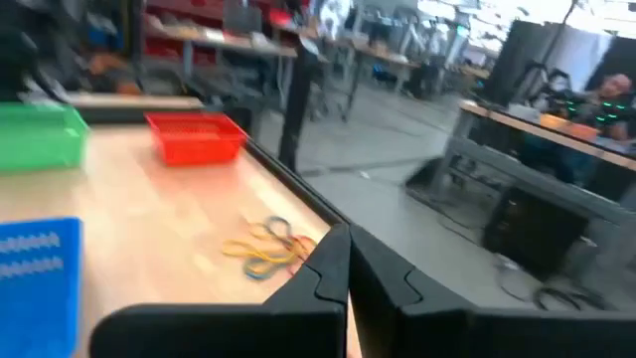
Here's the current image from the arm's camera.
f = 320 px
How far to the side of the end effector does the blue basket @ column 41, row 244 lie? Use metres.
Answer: From here, 0.257 metres to the left.
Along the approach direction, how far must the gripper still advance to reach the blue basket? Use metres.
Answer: Around 0.148 metres to go.
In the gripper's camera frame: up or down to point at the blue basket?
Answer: Looks like down.
